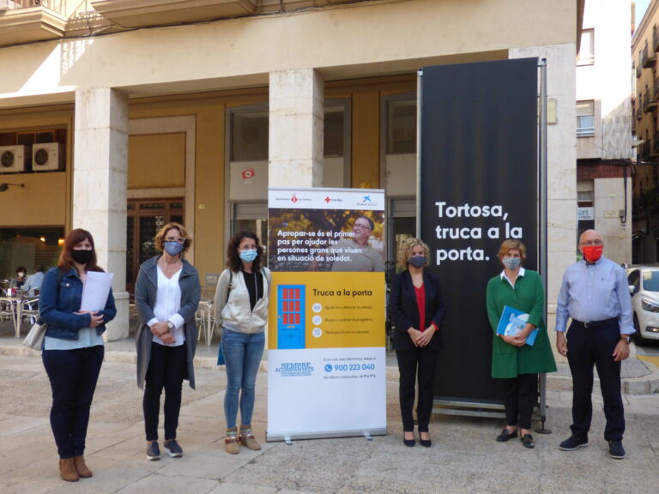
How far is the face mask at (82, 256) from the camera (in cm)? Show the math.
Edges: (70, 255), (93, 256)
True span ≈ 15.7 cm
Apparent span = sqrt((93 - 70)^2 + (256 - 255)^2) = 23 px
Focal length ≈ 630 px
Depth = focal length * true span / apparent span = 630 * 15.7 / 23 = 430.0 cm
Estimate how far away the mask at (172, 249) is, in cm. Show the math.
Edges: (163, 248), (183, 248)
True span ≈ 15.3 cm
Apparent span = 183 - 163 = 20 px
Depth = focal length * true span / apparent span = 630 * 15.3 / 20 = 481.9 cm
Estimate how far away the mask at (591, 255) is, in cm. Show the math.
Edges: (582, 253), (602, 253)
True span ≈ 15.7 cm
Apparent span = 602 - 582 = 20 px
Depth = focal length * true span / apparent span = 630 * 15.7 / 20 = 494.6 cm
